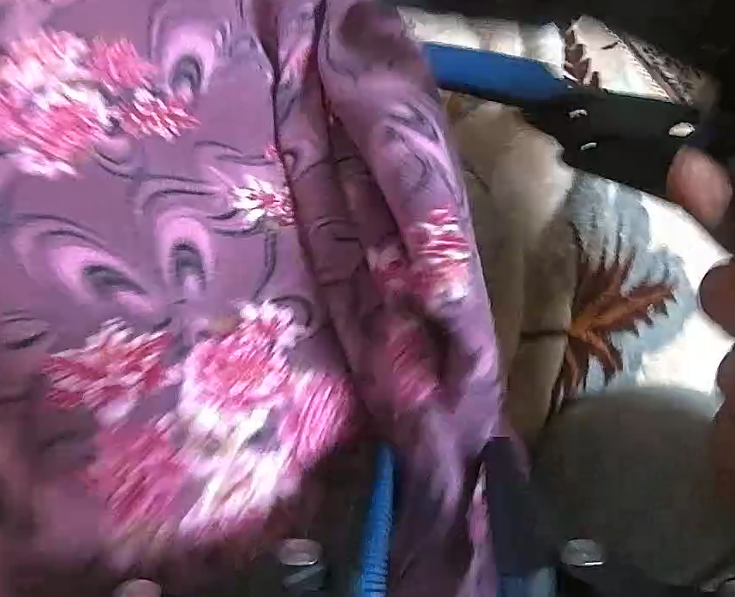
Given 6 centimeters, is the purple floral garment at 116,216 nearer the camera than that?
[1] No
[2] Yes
1
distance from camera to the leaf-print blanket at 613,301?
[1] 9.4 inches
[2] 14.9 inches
1
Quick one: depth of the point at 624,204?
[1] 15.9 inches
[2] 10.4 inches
2
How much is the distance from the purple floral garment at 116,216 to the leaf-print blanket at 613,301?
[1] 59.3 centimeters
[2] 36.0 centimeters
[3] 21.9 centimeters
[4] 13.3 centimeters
3
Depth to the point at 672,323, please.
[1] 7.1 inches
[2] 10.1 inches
2
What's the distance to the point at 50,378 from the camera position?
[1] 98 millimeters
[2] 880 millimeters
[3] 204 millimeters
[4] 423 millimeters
1
